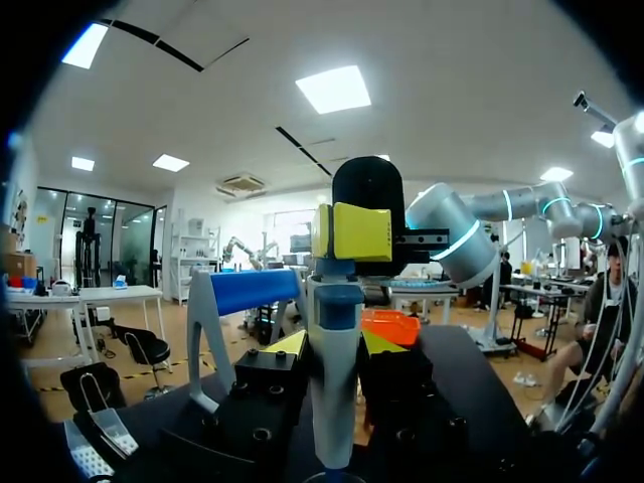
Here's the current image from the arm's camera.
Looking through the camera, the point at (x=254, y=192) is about 480.1 cm away.
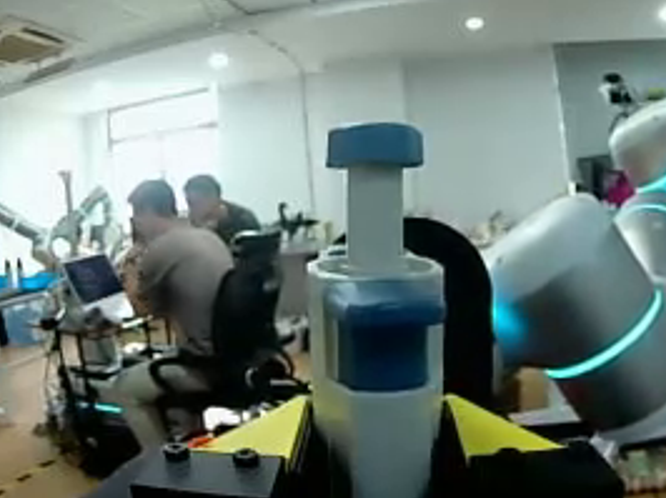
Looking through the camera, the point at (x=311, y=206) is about 540.4 cm away.
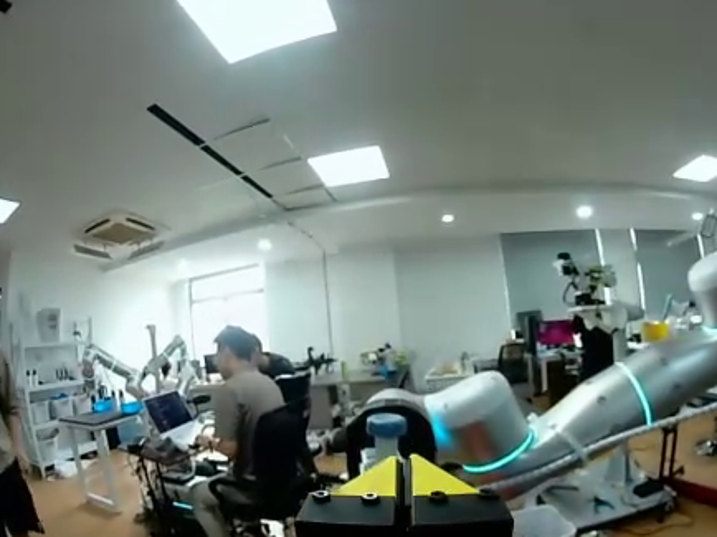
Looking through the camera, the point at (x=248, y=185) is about 303.6 cm away.
